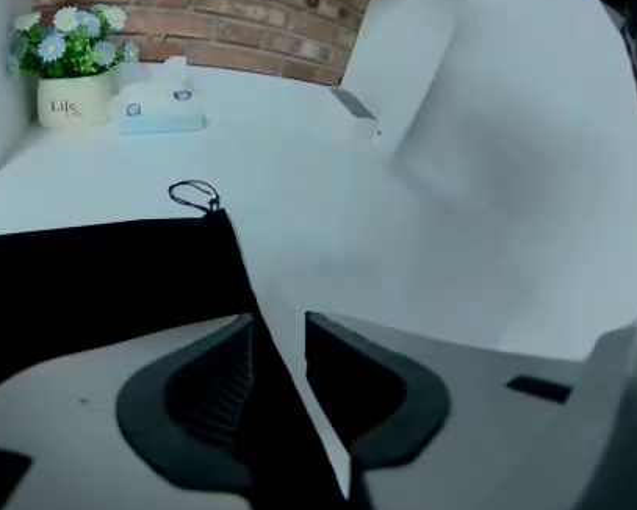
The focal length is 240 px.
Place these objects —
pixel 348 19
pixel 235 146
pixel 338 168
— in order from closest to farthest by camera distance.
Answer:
pixel 235 146 → pixel 338 168 → pixel 348 19

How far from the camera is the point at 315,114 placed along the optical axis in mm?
521

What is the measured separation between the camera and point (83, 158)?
184mm

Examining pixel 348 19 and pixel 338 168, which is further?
pixel 348 19

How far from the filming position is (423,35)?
344mm

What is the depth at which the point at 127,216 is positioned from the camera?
0.174 metres

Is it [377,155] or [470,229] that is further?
[377,155]

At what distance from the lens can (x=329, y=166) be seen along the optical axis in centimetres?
37.3

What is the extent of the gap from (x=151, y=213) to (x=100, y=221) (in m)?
0.048

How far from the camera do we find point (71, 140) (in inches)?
7.43

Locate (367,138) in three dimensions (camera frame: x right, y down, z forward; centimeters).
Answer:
(12.0, -26.4, 50.4)

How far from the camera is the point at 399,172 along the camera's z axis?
47.0 cm

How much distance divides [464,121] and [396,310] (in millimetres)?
426

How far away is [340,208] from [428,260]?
0.134 m

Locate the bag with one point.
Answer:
[49, 287]

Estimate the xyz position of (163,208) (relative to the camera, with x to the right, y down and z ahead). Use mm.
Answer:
(-150, -40, 197)

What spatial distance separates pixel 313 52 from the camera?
0.480 metres

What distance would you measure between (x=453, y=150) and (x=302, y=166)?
0.344 metres
